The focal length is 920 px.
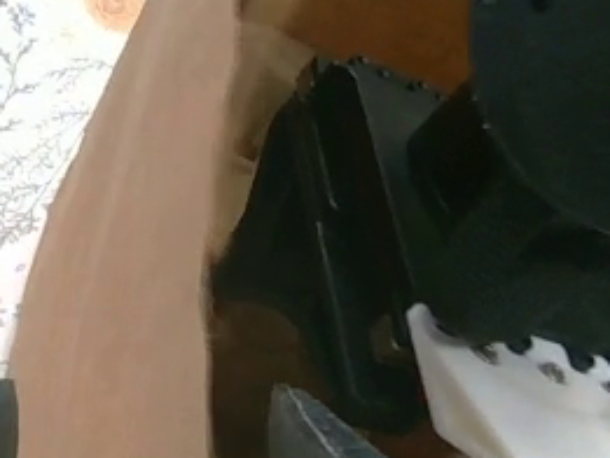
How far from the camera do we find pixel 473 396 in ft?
0.60

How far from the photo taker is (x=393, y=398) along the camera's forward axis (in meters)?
0.21

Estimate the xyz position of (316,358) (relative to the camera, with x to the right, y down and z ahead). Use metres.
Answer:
(0.002, 0.031, 0.221)

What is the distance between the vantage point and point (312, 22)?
0.30 metres

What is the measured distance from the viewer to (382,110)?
0.765 feet

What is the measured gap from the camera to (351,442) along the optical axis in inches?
4.49

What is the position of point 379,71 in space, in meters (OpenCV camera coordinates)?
(0.018, -0.040, 0.246)

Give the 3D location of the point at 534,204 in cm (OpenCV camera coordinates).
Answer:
(4.5, -0.5, 19.4)

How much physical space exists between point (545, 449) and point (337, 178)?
0.09 m

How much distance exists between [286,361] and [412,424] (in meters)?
0.12

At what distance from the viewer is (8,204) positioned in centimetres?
48.1

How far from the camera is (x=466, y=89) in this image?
0.711 ft

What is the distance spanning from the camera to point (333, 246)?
0.750ft

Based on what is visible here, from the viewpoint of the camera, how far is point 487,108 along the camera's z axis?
0.439ft
